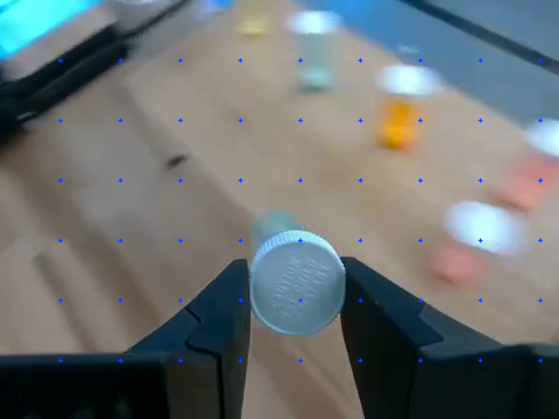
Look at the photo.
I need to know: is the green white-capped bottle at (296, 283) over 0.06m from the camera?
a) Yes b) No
a
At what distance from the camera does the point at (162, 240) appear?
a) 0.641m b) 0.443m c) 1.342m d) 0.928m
b
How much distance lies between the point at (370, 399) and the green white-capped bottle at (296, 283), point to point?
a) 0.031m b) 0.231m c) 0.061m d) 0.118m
a
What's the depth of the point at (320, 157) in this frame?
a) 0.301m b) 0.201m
a
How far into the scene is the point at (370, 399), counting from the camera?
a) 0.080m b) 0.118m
a
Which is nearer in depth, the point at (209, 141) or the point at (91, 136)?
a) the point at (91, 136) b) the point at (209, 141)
b
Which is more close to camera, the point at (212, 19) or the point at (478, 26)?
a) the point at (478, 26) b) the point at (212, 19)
b
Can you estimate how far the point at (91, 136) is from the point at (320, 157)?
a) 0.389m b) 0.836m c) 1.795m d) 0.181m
a
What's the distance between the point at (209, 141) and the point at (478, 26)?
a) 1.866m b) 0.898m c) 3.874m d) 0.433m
a
